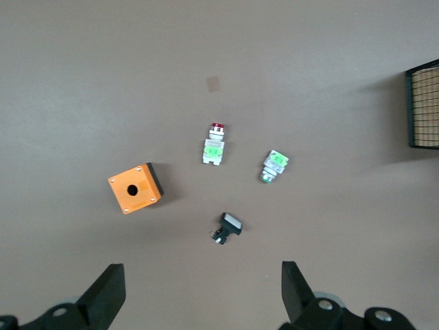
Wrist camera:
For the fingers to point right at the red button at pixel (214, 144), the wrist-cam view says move up.
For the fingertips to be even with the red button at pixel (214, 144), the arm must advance 38 cm.
